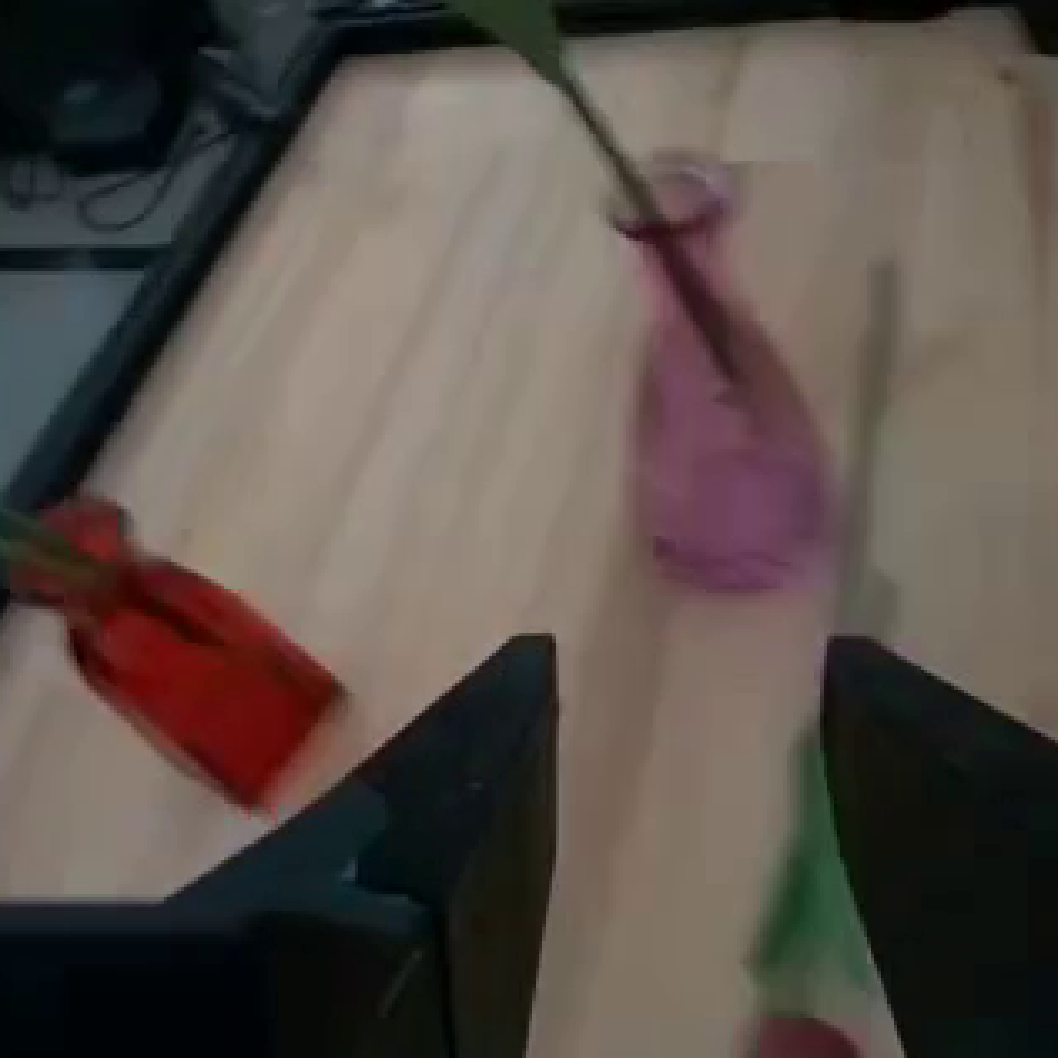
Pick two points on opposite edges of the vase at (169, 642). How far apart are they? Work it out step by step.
Physical size: about 5.0 cm
Endpoints: (118, 707), (216, 584)
Apparent size = sqrt((216 - 118)^2 + (707 - 584)^2) = 157 px
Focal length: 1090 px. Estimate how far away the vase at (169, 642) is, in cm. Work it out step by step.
Distance = focal length * physical size / apparent size = 1090 * 5.0 / 157 = 34.7 cm
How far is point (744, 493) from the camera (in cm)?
34.5
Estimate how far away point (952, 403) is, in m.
0.397
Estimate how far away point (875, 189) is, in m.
0.475
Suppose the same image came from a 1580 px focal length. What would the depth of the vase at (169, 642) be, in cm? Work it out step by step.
Distance = focal length * physical size / apparent size = 1580 * 5.0 / 157 = 50.3 cm
